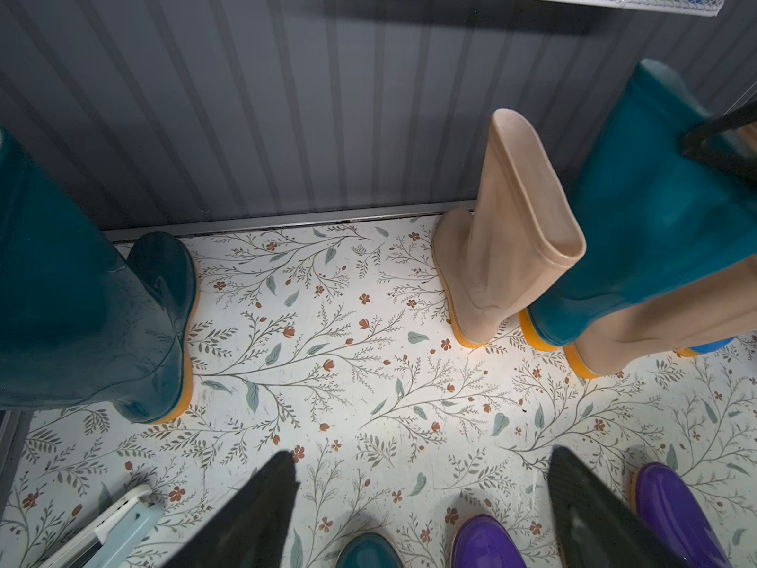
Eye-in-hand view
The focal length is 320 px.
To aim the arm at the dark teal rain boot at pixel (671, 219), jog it 7.8 in right and 0.6 in up.
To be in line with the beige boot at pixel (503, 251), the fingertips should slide 3.3 in right.
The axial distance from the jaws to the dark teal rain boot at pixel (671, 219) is 7.2 in.
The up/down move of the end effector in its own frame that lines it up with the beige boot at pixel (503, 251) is 1.1 in down.
